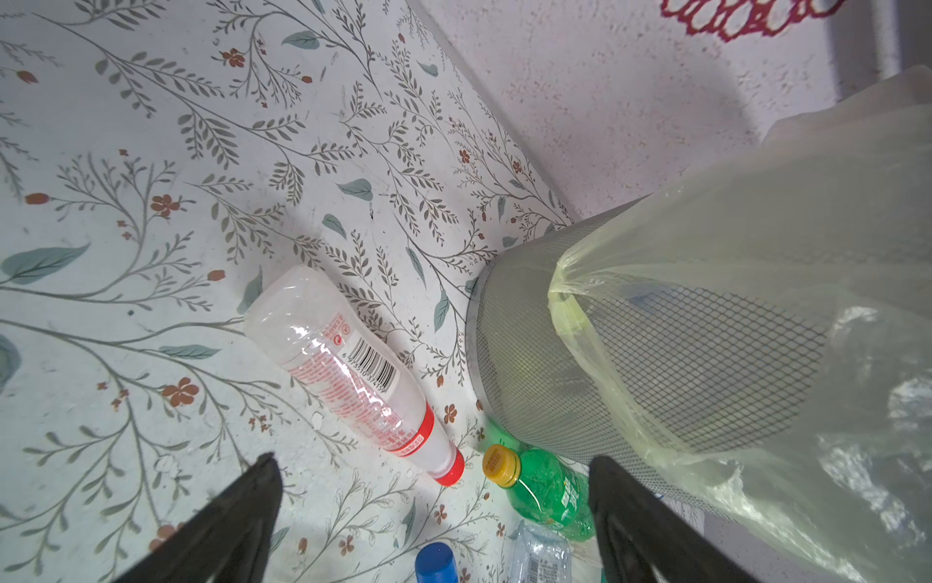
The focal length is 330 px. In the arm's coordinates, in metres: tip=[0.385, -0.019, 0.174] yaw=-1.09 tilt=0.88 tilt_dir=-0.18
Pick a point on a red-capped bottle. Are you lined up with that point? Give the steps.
Red-capped bottle: pixel (353, 374)
Where the gripper would land if lowered vertically: (298, 404)
Gap right in the picture ~ 0.016 m
Gap up in the picture ~ 0.021 m
Picture right, in the arm's axes = (cos(yaw), sin(yaw)) = (cos(-1.09), sin(-1.09)) = (0.462, -0.887)
Picture up, in the arm's axes = (-sin(yaw), cos(yaw)) = (0.887, 0.462)
Move = gap right * picture right + gap up * picture up = 0.016 * (0.462, -0.887) + 0.021 * (0.887, 0.462) = (0.026, -0.004) m
Goal = tip + move = (0.385, -0.019) + (0.026, -0.004) = (0.411, -0.023) m
Distance to move = sqrt(0.026**2 + (-0.004)**2) = 0.026 m
Lined up (within 0.02 m)? 0.026 >= 0.02, so no
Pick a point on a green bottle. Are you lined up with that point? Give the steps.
Green bottle: pixel (549, 489)
Where the gripper would land if lowered vertically: (298, 404)
Gap right in the picture ~ 0.213 m
Gap up in the picture ~ -0.083 m
Picture right, in the arm's axes = (cos(yaw), sin(yaw)) = (cos(-1.09), sin(-1.09)) = (0.462, -0.887)
Picture up, in the arm's axes = (-sin(yaw), cos(yaw)) = (0.887, 0.462)
Move = gap right * picture right + gap up * picture up = 0.213 * (0.462, -0.887) + (-0.083) * (0.887, 0.462) = (0.025, -0.227) m
Goal = tip + move = (0.385, -0.019) + (0.025, -0.227) = (0.410, -0.246) m
Distance to move = sqrt(0.025**2 + (-0.227)**2) = 0.228 m
Lined up (within 0.02 m)? 0.228 >= 0.02, so no
